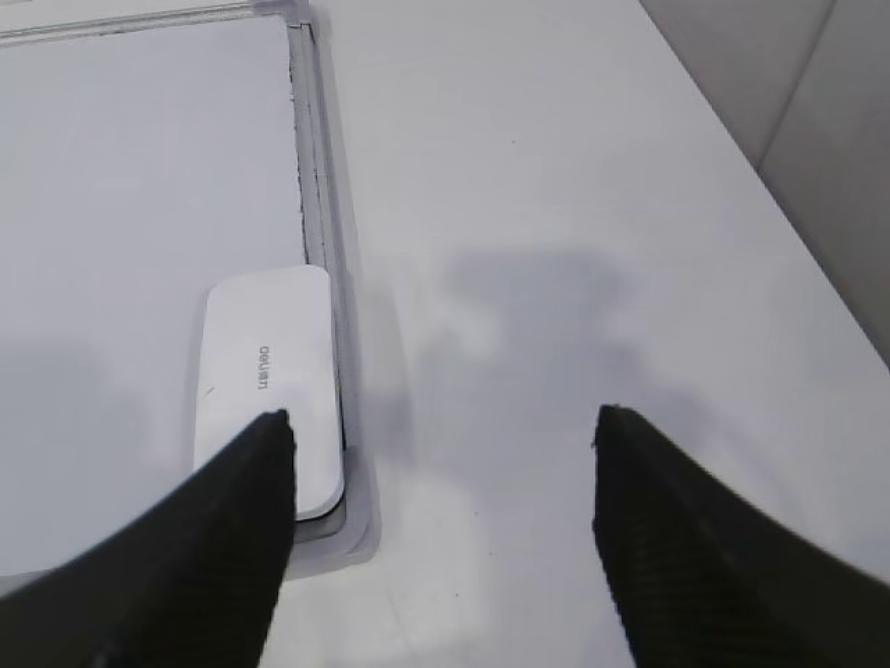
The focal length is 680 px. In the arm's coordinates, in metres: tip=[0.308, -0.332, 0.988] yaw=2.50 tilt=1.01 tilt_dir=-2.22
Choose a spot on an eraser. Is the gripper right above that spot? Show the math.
Eraser: pixel (267, 383)
Where the gripper would land: (427, 628)
Gap right in the picture ≈ -0.072 m
Gap up in the picture ≈ 0.096 m
Picture right, in the arm's axes = (cos(yaw), sin(yaw)) = (cos(2.50), sin(2.50)) = (-0.801, 0.598)
Picture up, in the arm's axes = (-sin(yaw), cos(yaw)) = (-0.598, -0.801)
Move = gap right × picture right + gap up × picture up = -0.072 × (-0.801, 0.598) + 0.096 × (-0.598, -0.801) = (0.000, -0.120) m
Target = tip + move = (0.308, -0.332) + (0.000, -0.120) = (0.308, -0.452) m
Length of the move = √(0.000² + (-0.120)²) = 0.120 m
Lined up (within 0.02 m)? 0.120 ≥ 0.02, so no
